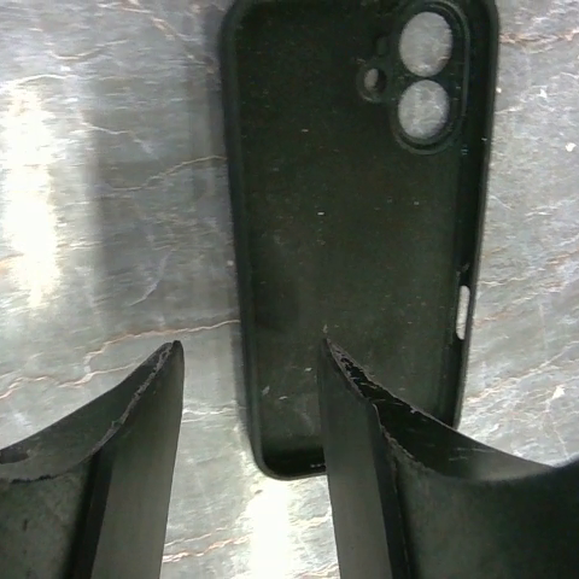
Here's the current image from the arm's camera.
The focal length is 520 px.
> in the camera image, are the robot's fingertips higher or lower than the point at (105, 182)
lower
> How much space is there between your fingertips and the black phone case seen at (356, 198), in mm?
56
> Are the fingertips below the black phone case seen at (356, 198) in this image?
yes
